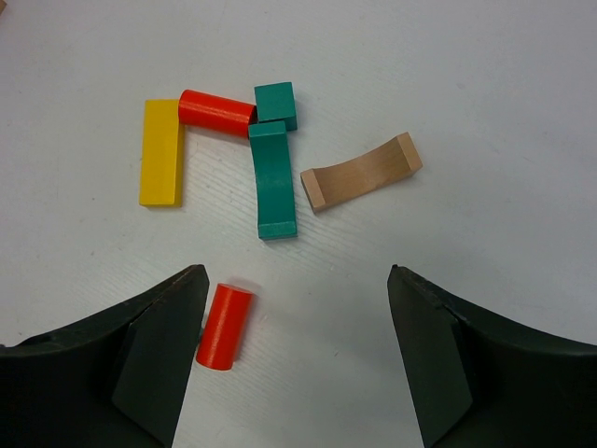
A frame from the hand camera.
Q: If a sheet were pulled sideways across the picture so it covered the yellow bar before the teal cube near x=277, y=102, which side would it come from, left or right?
A: Left
Q: Turning the photo upside down by spinning it 180 degrees, on which side would the yellow bar appear, left or right?
A: Right
Q: With pixel rows counted downward from the top edge, which has the larger row number, the teal arch near x=272, y=178 or the teal cube near x=277, y=102?
A: The teal arch
Q: If this image were rotated a full 360 degrees, on which side of the tan arch near x=361, y=172 would the red cylinder near x=216, y=112 be, right or left?
A: Left
